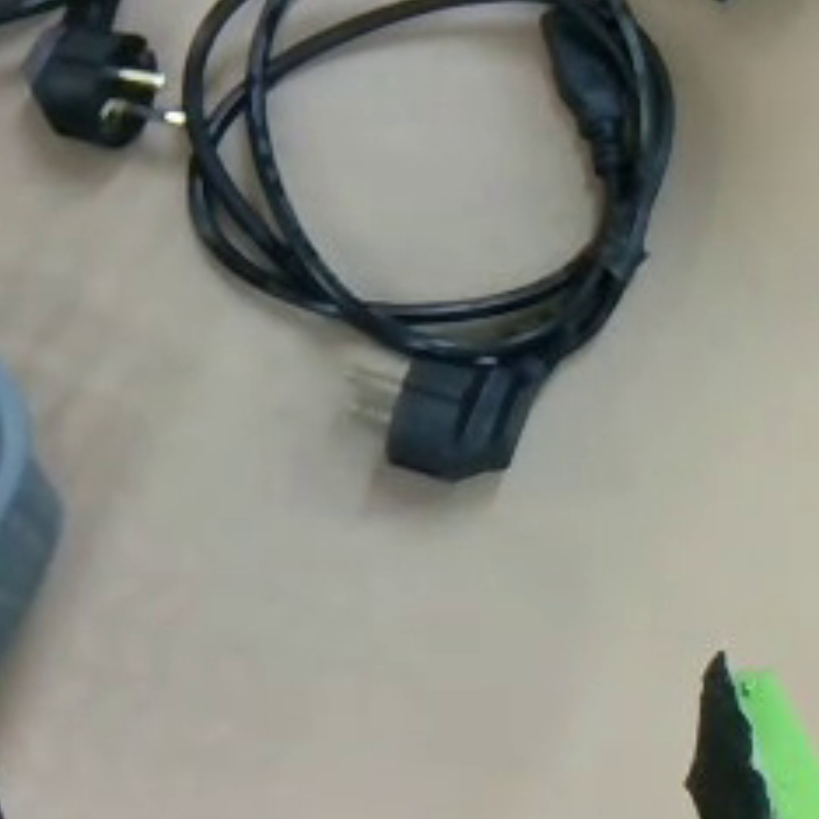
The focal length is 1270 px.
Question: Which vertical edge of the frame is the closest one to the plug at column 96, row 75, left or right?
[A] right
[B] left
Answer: B

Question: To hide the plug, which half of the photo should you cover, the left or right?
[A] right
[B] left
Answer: B

